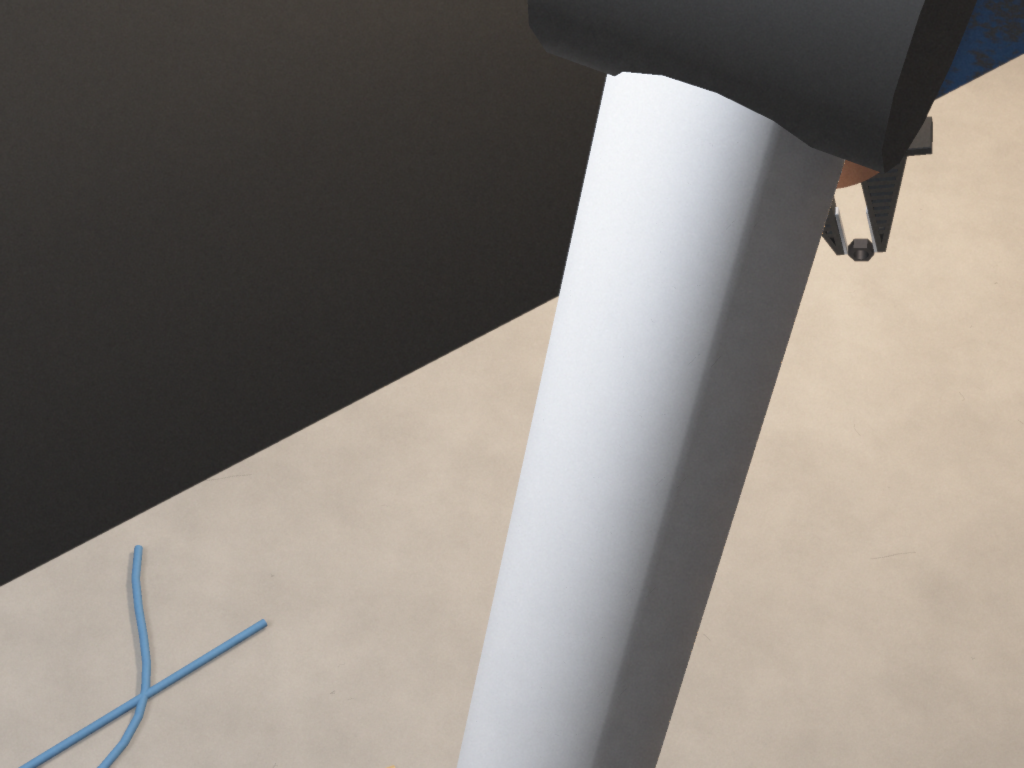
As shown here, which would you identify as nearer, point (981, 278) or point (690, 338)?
point (690, 338)

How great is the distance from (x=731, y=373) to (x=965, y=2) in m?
0.138

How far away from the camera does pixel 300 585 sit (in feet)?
3.516

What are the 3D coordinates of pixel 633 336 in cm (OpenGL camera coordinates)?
(4.0, 1.5, -54.9)

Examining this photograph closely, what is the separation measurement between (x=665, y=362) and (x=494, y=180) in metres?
1.046

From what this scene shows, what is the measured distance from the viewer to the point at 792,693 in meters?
1.039

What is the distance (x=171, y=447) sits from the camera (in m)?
1.502

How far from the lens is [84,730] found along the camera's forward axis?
3.221ft

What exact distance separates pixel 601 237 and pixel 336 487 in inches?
24.20

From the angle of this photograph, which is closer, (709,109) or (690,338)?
(709,109)

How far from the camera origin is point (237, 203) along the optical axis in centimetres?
137.0

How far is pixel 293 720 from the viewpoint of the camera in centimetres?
100.2

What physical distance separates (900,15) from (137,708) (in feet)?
2.288

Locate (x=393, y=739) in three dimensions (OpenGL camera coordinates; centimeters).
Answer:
(-7.0, -21.1, -99.7)

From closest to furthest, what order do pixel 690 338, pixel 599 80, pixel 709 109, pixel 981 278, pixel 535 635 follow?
1. pixel 709 109
2. pixel 690 338
3. pixel 535 635
4. pixel 981 278
5. pixel 599 80

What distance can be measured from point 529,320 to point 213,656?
14.59 inches

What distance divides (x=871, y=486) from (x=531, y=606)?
58.9cm

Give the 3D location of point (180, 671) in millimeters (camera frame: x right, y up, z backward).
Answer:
(-200, -173, -1014)

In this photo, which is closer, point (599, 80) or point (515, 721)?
point (515, 721)

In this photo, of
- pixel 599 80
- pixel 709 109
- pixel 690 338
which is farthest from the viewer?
pixel 599 80

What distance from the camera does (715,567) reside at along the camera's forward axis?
2.039 feet

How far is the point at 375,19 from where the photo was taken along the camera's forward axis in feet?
4.418

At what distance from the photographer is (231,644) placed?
40.61 inches
